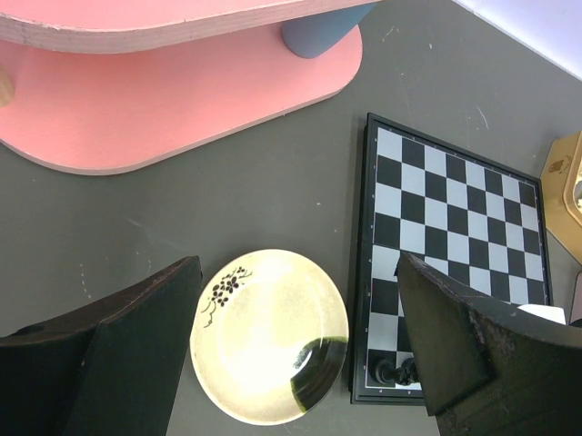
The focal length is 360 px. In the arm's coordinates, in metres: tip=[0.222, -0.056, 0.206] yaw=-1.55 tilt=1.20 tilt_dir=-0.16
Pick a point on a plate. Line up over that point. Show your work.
Plate: at (269, 336)
Going straight down, the gripper lands at: (211, 293)
Error right in the image: about 0.057 m
Error up in the image: about -0.036 m
Image right, in the arm's axes = (cos(yaw), sin(yaw)) = (cos(-1.55), sin(-1.55)) = (0.021, -1.000)
Image up, in the arm's axes = (-sin(yaw), cos(yaw)) = (1.000, 0.021)
Move = error right * image right + error up * image up = 0.057 * (0.021, -1.000) + (-0.036) * (1.000, 0.021) = (-0.035, -0.058) m
Goal = tip + move = (0.222, -0.056) + (-0.035, -0.058) = (0.187, -0.114) m
Distance to move = sqrt((-0.035)^2 + (-0.058)^2) = 0.068 m
Lined up before moving (within 0.02 m)? 0.068 >= 0.02, so no
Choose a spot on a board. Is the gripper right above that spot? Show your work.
Board: at (441, 203)
Going straight down, the gripper lands at: (211, 293)
Error right in the image: about 0.268 m
Error up in the image: about 0.116 m
Image right, in the arm's axes = (cos(yaw), sin(yaw)) = (cos(-1.55), sin(-1.55)) = (0.021, -1.000)
Image up, in the arm's axes = (-sin(yaw), cos(yaw)) = (1.000, 0.021)
Move = error right * image right + error up * image up = 0.268 * (0.021, -1.000) + 0.116 * (1.000, 0.021) = (0.122, -0.266) m
Goal = tip + move = (0.222, -0.056) + (0.122, -0.266) = (0.344, -0.322) m
Distance to move = sqrt(0.122^2 + (-0.266)^2) = 0.293 m
Lined up (within 0.02 m)? 0.293 >= 0.02, so no
